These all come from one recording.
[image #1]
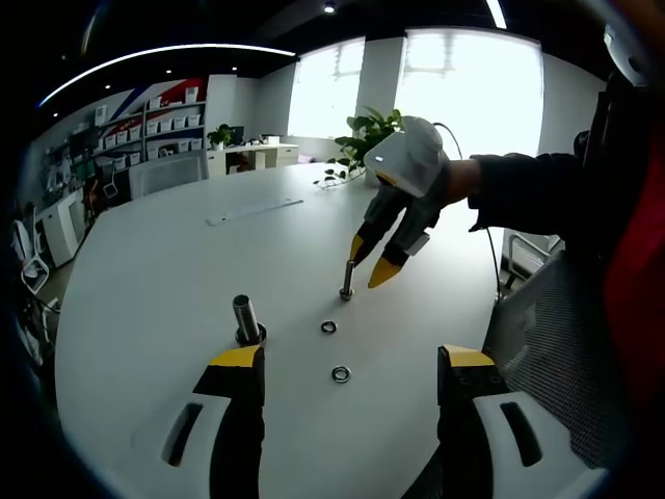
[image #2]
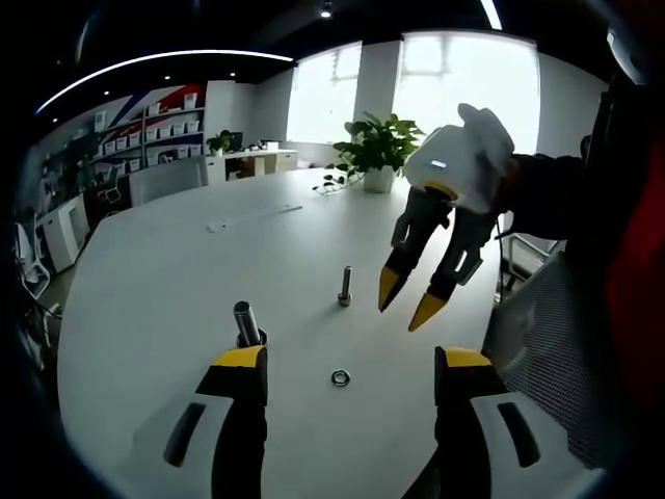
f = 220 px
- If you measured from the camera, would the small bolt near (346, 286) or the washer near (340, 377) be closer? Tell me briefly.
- The nearer one is the washer.
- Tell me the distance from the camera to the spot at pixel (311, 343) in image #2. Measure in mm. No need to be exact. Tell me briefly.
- It's roughly 240 millimeters from the lens.
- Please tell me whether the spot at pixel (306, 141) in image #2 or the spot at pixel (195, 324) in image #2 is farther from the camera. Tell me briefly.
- That's the spot at pixel (306, 141) in image #2.
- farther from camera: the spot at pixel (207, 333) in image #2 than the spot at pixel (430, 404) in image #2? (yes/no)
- yes
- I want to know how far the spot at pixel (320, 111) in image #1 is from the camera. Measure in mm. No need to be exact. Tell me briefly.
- Approximately 3236 millimeters.
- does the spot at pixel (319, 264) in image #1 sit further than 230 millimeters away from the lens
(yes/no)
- yes
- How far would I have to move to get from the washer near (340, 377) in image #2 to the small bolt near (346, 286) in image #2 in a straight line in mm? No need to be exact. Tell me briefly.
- Straight line: 122 millimeters.
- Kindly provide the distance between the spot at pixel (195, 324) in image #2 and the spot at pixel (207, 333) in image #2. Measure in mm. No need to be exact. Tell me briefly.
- Somewhere around 25 millimeters.
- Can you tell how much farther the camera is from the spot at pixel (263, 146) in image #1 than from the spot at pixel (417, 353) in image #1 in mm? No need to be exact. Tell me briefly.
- Roughly 2700 millimeters farther from the camera.
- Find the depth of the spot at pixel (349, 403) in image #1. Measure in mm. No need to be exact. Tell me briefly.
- Estimated at 174 millimeters.
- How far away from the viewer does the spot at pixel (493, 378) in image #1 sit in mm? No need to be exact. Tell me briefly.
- Maybe 68 millimeters.
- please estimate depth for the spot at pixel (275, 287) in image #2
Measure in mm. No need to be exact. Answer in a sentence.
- The spot at pixel (275, 287) in image #2 sits about 320 millimeters away.
